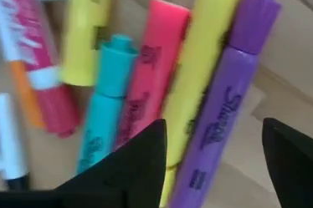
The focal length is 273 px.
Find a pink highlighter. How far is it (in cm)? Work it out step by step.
Pixel: (150, 63)
Edge pixels: (133, 72), (169, 81)
Span in the image = sqrt((169 - 133)^2 + (81 - 72)^2) = 37 px
Physical span ≈ 1.7 cm
Distance from the camera = focal length * physical span / span in the image = 273 * 1.7 / 37 = 12.5 cm
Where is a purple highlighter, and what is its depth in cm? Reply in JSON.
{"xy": [220, 97], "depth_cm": 12.5}
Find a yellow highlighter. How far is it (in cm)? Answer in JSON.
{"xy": [200, 63], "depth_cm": 12.2}
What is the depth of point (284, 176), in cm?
8.8
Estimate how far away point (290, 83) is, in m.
0.135
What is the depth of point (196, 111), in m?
0.131
